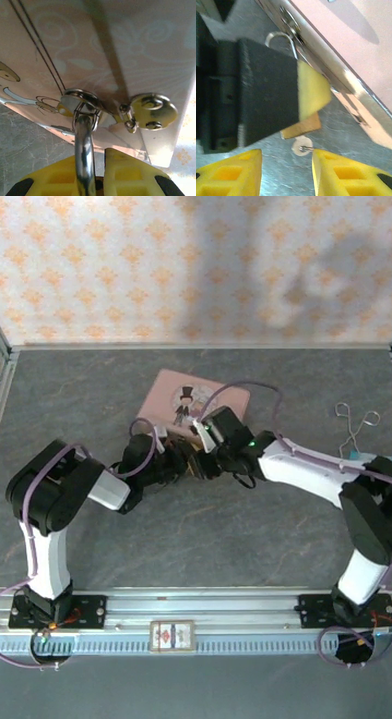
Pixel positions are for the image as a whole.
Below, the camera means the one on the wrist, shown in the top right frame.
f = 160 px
Euclidean distance to the pink tin seen at x=367, y=49 from fingertips (centimeters): 7.3
the key seen at x=300, y=145 lateral position vs fingertips (centimeters): right 1.4
the key seen at x=300, y=145 forward offset from the gripper tips along the gripper's pointing direction (centimeters): 5.7
